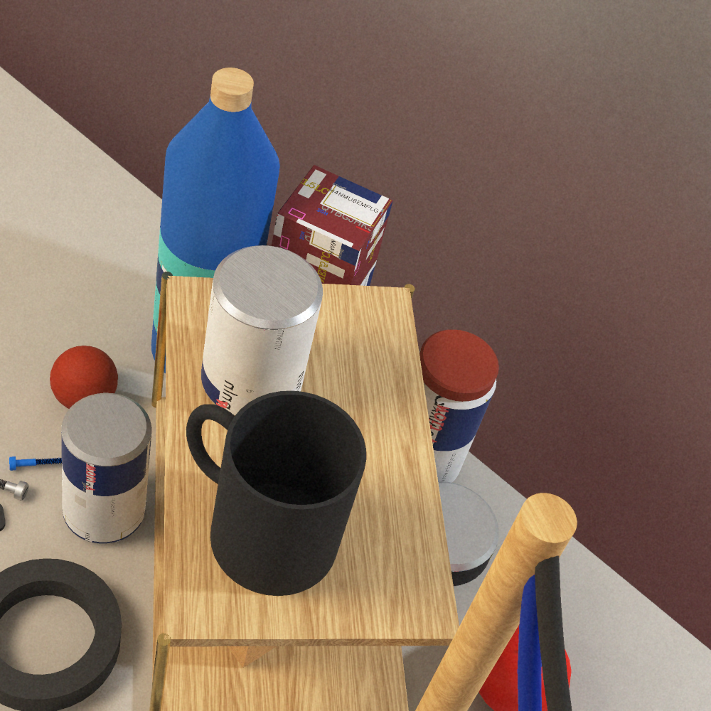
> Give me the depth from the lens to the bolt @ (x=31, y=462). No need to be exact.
around 1.04 m
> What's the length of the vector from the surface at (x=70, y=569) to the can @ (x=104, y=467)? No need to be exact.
around 0.10 m
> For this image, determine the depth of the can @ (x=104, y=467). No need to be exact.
around 0.92 m
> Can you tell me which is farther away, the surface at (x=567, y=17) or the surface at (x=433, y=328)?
the surface at (x=433, y=328)
